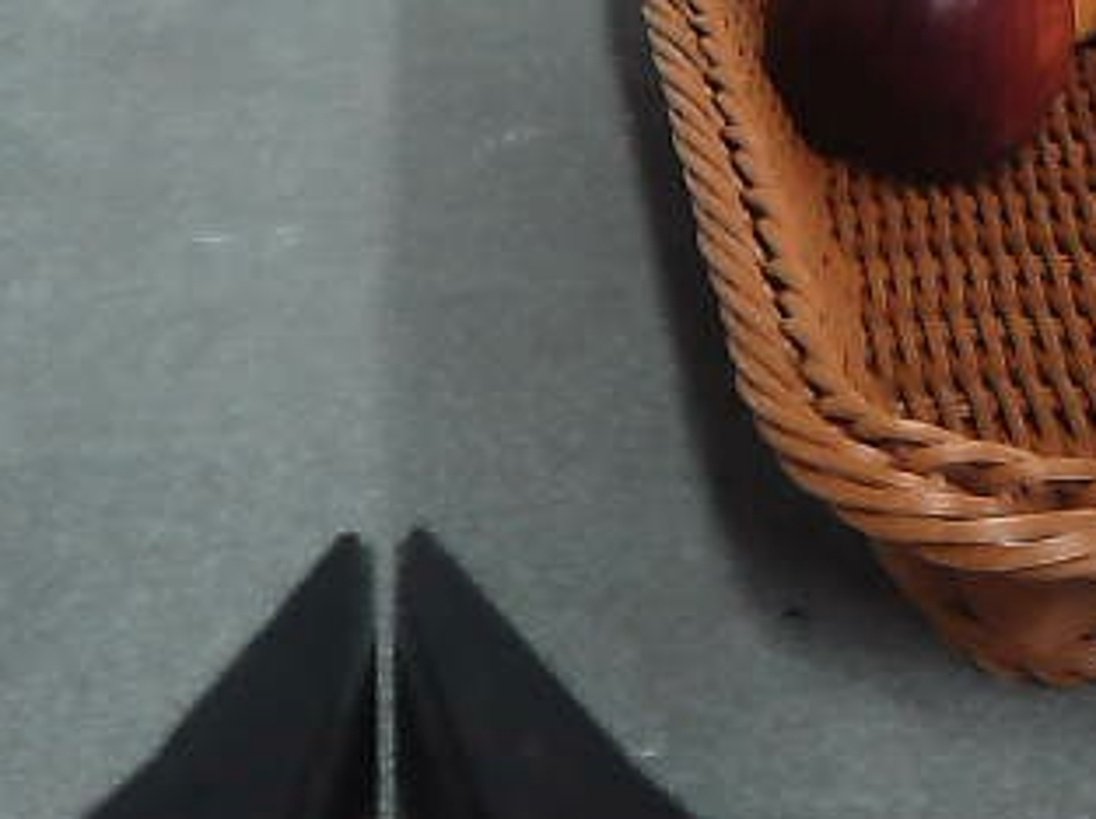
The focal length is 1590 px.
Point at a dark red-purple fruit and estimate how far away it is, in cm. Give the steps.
Position in the image: (915, 1)
Endpoints: (767, 2), (1074, 36)
Size in the image = sqrt((1074 - 767)**2 + (36 - 2)**2) = 309 px
Actual size ~ 6.2 cm
Depth = focal length * actual size / size in the image = 1590 * 6.2 / 309 = 31.9 cm
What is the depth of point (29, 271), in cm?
36.4
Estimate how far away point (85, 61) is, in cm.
45.0
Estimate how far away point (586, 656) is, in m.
0.260
